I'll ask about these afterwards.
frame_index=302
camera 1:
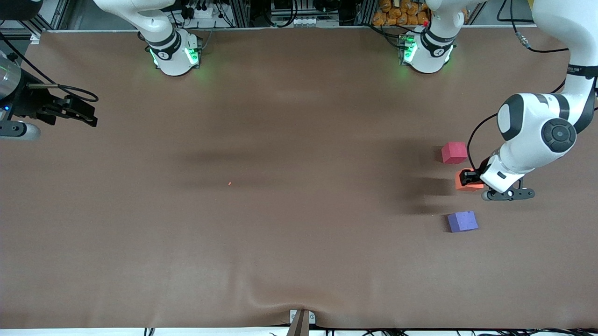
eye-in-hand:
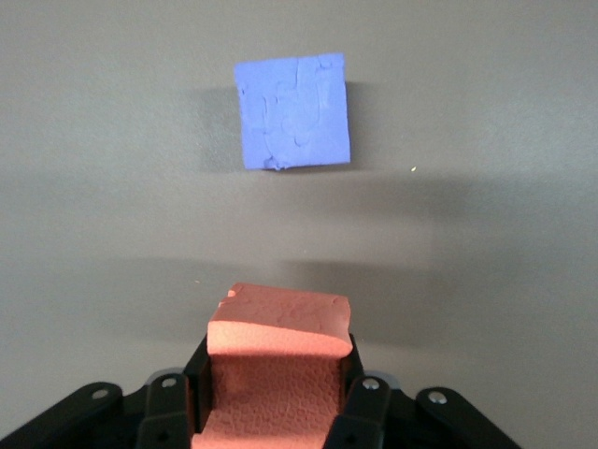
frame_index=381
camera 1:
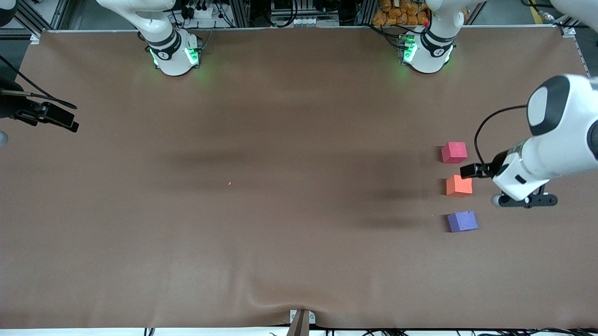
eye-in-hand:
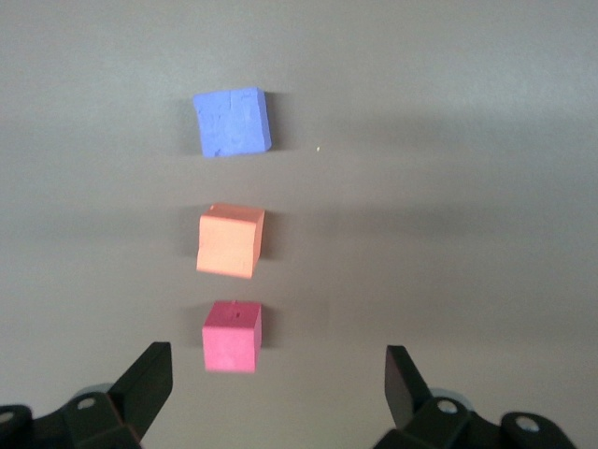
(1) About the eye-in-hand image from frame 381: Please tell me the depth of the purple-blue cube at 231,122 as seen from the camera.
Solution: Roughly 0.341 m from the viewpoint.
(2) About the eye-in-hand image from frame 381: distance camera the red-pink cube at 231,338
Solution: Somewhere near 0.415 m.
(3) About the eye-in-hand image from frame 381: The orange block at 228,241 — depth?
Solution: 0.372 m from the camera.
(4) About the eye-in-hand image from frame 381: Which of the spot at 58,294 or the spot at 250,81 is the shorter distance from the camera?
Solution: The spot at 250,81, it seems.
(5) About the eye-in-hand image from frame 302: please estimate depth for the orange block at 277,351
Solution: The camera is 0.141 m from the orange block at 277,351.
